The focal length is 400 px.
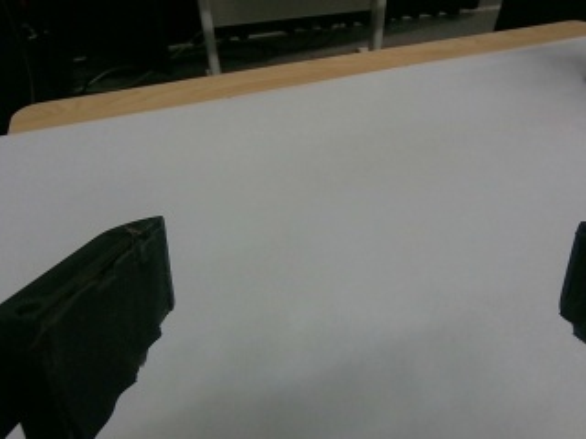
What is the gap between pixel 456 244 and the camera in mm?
240

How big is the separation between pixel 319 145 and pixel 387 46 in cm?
195.3

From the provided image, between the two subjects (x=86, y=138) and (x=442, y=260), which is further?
(x=86, y=138)

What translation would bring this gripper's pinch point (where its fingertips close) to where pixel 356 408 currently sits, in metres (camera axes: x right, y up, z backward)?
(0.007, -0.077, -0.062)

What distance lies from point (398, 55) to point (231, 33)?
170.7 centimetres

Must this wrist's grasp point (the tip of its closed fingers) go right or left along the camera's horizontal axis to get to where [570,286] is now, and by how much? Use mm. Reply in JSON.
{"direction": "right", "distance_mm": 41}

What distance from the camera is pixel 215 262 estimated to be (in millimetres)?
236

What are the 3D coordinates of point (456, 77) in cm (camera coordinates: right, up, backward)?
(17.4, 15.1, -40.6)

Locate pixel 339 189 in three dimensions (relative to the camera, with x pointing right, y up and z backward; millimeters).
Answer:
(34, 21, -281)

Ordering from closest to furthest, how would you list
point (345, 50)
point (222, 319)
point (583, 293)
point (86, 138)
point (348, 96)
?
1. point (583, 293)
2. point (222, 319)
3. point (86, 138)
4. point (348, 96)
5. point (345, 50)

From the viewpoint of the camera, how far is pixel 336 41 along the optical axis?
6.779ft

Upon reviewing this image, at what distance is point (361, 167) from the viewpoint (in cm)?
29.9

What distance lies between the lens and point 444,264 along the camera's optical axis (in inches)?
9.00

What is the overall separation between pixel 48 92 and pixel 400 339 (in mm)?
1443

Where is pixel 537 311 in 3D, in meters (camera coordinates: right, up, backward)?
(0.132, -0.050, -0.203)

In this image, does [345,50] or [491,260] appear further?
[345,50]

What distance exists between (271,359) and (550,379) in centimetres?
13.3

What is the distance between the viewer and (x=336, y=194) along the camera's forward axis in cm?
27.7

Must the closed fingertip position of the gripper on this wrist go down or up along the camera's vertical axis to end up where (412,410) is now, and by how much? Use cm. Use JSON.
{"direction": "down", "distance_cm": 7.8}

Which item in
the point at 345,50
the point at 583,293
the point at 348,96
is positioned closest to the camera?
the point at 583,293

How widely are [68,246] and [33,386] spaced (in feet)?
0.695

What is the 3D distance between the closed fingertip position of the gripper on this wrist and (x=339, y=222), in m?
0.147

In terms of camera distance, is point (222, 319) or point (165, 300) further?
point (222, 319)

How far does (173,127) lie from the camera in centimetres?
34.4

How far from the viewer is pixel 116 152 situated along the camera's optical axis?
319 millimetres

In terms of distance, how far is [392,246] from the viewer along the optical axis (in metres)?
0.241

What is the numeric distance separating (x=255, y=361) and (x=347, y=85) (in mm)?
298
